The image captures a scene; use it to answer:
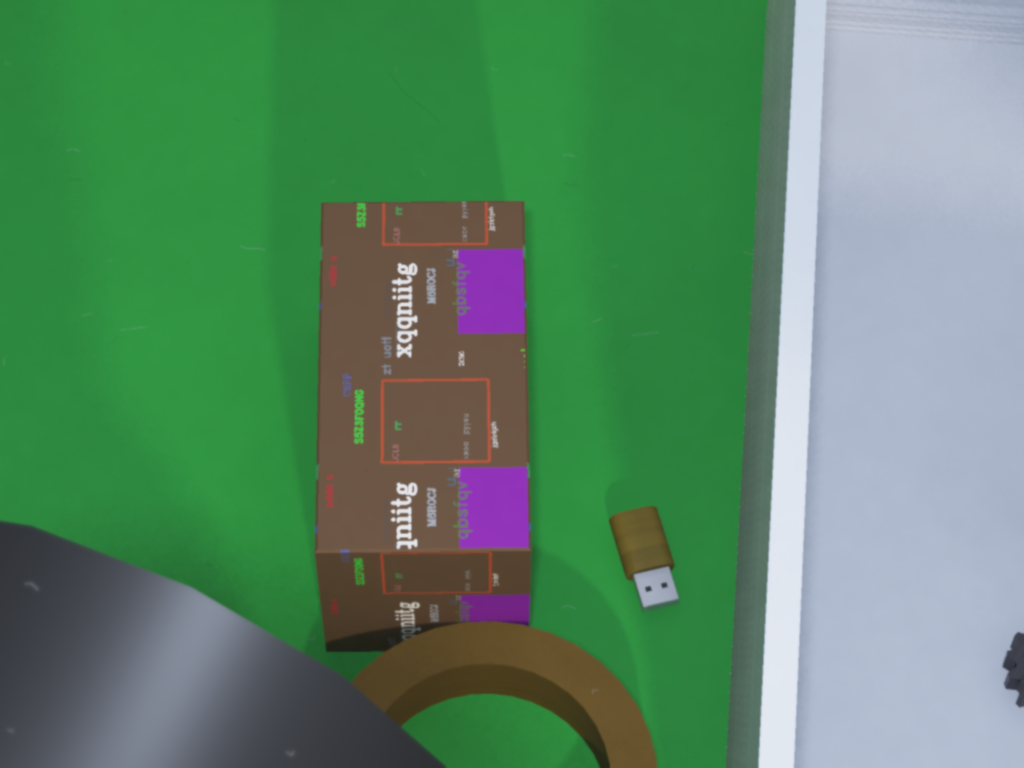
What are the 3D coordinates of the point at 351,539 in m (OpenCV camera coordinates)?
(-0.048, 0.046, 0.900)

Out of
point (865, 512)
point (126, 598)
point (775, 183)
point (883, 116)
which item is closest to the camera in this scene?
point (126, 598)

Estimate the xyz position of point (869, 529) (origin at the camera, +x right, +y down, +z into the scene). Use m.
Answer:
(0.116, 0.047, 0.983)

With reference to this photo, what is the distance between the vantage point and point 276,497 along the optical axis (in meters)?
0.990

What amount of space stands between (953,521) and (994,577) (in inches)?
0.91

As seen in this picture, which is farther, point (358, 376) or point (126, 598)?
point (358, 376)

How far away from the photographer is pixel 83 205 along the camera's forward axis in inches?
41.07

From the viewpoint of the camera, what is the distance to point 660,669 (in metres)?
0.962

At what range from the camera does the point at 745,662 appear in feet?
2.864

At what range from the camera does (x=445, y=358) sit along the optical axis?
93.0cm

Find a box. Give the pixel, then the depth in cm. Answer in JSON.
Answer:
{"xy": [421, 420], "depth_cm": 91.9}

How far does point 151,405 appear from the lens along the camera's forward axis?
1006 millimetres

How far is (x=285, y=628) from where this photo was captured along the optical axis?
3.174ft

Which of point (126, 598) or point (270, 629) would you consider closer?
point (126, 598)

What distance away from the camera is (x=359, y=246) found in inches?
37.35

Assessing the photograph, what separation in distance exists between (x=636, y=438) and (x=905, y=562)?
9.7 centimetres

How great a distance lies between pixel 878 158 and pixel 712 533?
0.512 ft
